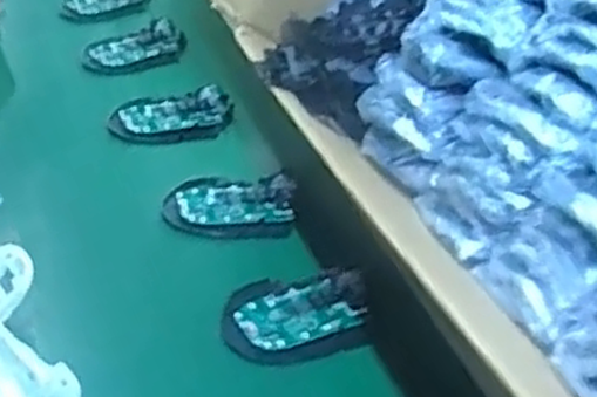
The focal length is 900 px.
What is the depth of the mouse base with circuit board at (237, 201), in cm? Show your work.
Endpoints: (161, 211), (293, 203)
Actual size ≈ 10.6 cm
Size in pixels = √((293 - 161)² + (211 - 203)²) = 132 px
Distance from the camera = focal length · actual size / size in pixels = 900 · 10.6 / 132 = 72.3 cm
